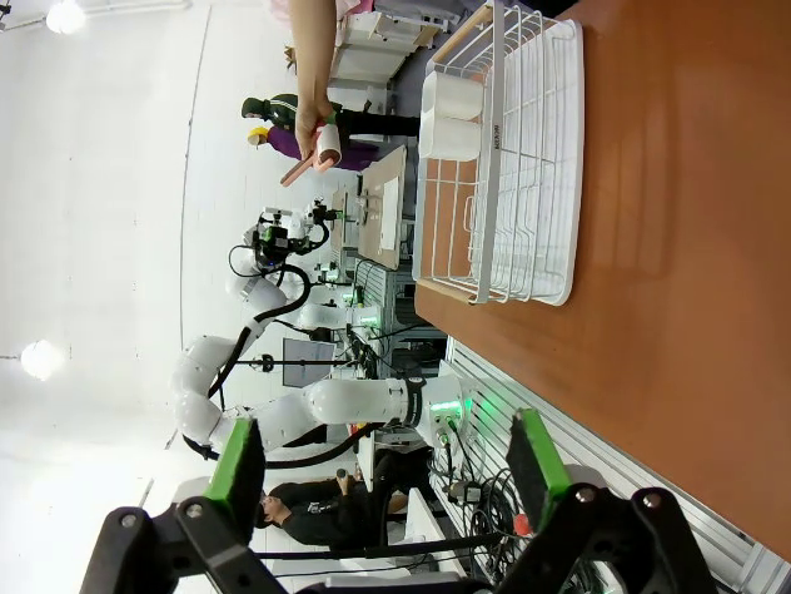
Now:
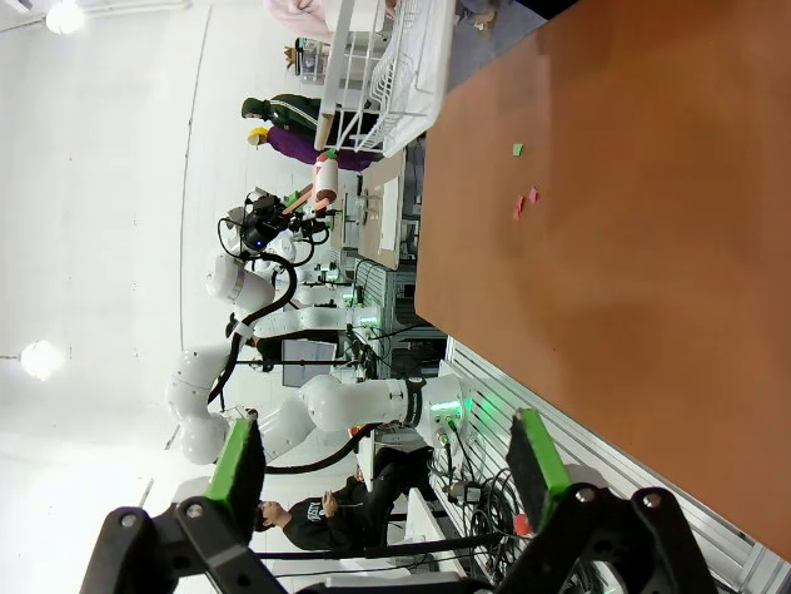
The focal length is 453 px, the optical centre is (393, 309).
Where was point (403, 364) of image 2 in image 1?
[403, 364]
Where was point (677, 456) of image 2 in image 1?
[677, 457]
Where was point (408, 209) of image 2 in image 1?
[408, 209]
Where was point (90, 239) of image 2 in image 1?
[90, 240]
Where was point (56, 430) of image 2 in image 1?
[57, 430]
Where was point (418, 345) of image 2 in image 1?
[418, 345]
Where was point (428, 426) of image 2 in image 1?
[428, 426]
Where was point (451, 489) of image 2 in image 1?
[451, 489]
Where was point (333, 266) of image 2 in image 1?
[333, 266]
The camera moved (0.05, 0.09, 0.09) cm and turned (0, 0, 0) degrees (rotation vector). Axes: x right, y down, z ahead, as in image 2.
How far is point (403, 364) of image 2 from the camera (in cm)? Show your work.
In image 1: (403, 364)
Lens distortion: small
Without the rotation = (403, 364) rotated by (0, 0, 0) degrees = (403, 364)
Disparity in x = 403 - 403 = 0 px, too small to triangulate
Depth ≈ 253.9 cm
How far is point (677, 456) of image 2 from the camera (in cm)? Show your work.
In image 1: (677, 457)
Lens distortion: too large to triangulate
Depth ≈ 39.1 cm
